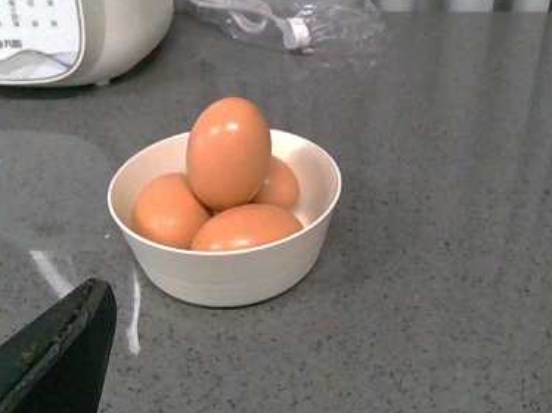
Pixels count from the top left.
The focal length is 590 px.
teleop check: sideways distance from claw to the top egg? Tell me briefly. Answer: From here, 40 mm left.
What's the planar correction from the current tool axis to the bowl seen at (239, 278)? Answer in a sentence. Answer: Move the gripper 33 mm left and 107 mm down.
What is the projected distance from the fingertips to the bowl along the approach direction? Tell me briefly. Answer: Approximately 127 mm.
